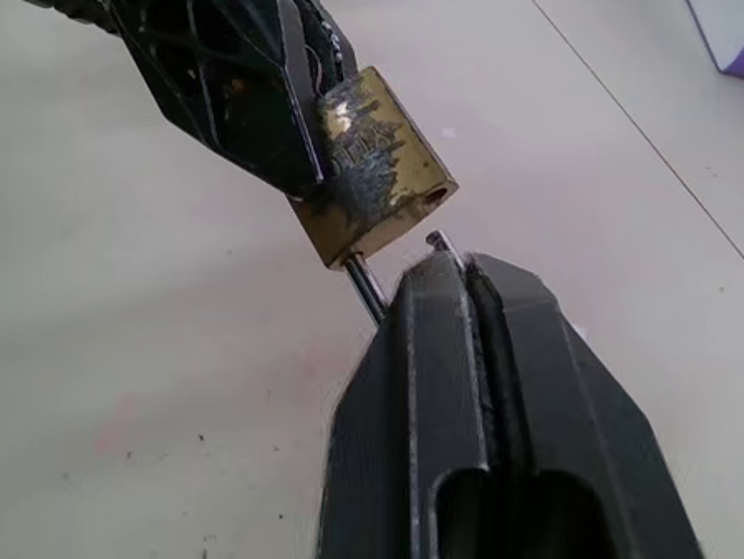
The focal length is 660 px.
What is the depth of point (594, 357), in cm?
6.9
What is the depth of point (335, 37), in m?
0.113
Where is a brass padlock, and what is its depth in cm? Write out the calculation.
Position in the image: (375, 166)
Endpoints: (295, 212), (416, 128)
Span in pixels = sqrt((416 - 295)^2 + (212 - 128)^2) = 147 px
Physical span ≈ 2.4 cm
Distance from the camera = focal length * physical span / span in pixels = 660 * 2.4 / 147 = 10.8 cm
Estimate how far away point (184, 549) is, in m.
0.150
